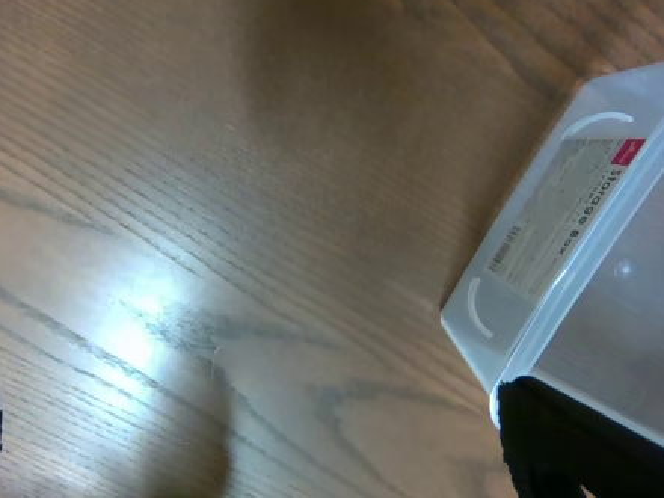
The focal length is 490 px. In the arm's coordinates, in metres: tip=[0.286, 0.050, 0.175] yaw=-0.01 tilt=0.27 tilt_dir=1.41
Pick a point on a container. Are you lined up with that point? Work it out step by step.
Container: pixel (572, 334)
Spot straight below the gripper: (250, 227)
Error right in the picture ≈ 0.197 m
Error up in the picture ≈ -0.065 m
Picture right, in the arm's axes = (cos(yaw), sin(yaw)) = (cos(-0.01), sin(-0.01)) = (1.000, -0.010)
Picture up, in the arm's axes = (-sin(yaw), cos(yaw)) = (0.010, 1.000)
Move = error right × picture right + error up × picture up = 0.197 × (1.000, -0.010) + (-0.065) × (0.010, 1.000) = (0.196, -0.067) m
Target = tip + move = (0.286, 0.050) + (0.196, -0.067) = (0.482, -0.017) m
Length of the move = √(0.196² + (-0.067)²) = 0.207 m
Lined up (within 0.02 m)? 0.207 ≥ 0.02, so no
